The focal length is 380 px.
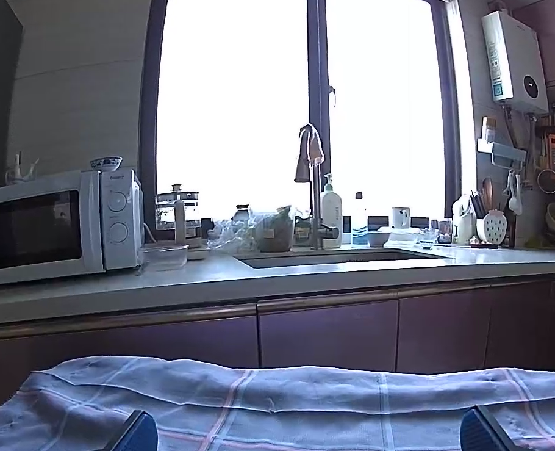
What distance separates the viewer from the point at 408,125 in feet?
5.518

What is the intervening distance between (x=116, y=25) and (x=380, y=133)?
1.205 metres

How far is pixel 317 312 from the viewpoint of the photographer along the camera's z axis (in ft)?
2.538

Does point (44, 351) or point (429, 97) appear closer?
point (44, 351)

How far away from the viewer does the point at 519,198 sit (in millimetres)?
1550

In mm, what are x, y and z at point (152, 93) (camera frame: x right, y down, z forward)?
(-474, -522, 1330)

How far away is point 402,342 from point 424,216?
0.899 metres

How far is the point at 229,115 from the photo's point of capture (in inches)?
56.42

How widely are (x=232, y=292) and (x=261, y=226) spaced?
21.26 inches

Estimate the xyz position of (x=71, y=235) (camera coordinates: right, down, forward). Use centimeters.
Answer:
(-49.3, 0.1, 81.0)

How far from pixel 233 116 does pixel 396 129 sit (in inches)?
29.24

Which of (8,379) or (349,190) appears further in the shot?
(349,190)

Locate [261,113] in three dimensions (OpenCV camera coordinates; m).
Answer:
(-0.066, -0.455, 1.468)

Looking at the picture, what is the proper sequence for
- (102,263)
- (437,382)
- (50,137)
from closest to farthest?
(437,382), (102,263), (50,137)

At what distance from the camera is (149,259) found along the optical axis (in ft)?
3.165

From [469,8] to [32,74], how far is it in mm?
2061

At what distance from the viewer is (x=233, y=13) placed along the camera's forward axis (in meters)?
1.434

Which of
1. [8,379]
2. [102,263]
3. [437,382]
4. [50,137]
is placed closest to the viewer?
[437,382]

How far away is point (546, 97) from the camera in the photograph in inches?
62.70

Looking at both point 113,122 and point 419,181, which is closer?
point 113,122

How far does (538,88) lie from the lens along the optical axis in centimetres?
156.8

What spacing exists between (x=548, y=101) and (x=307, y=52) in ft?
4.685

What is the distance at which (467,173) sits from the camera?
5.474 feet
